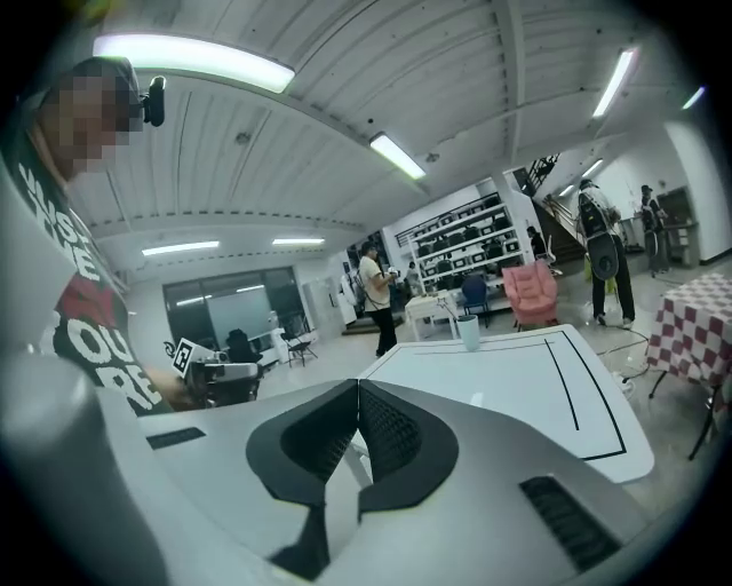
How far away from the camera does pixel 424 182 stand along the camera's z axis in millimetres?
3073

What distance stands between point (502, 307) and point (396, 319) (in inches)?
98.81

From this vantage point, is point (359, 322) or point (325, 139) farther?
point (359, 322)

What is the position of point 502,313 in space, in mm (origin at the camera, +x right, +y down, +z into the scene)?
(2593, 354, 2709)

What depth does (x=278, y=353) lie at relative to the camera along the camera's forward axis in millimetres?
3916

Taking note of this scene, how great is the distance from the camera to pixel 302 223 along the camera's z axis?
321.3 cm

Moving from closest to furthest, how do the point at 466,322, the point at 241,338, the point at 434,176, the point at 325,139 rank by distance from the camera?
the point at 466,322
the point at 325,139
the point at 434,176
the point at 241,338

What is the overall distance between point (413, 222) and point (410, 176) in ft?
15.586

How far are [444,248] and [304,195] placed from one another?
108.51 inches

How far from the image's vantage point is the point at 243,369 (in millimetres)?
241

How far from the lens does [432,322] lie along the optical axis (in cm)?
344.3

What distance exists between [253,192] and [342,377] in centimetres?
305.6

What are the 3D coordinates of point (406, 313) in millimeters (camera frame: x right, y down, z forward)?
(594, 261, 2321)

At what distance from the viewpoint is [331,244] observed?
5165 millimetres

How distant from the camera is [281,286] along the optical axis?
4893mm

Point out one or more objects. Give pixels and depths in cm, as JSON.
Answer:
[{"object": "cup", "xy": [469, 332], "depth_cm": 57.2}]

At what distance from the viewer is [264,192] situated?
2.124 meters

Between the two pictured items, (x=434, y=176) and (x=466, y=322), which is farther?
(x=434, y=176)
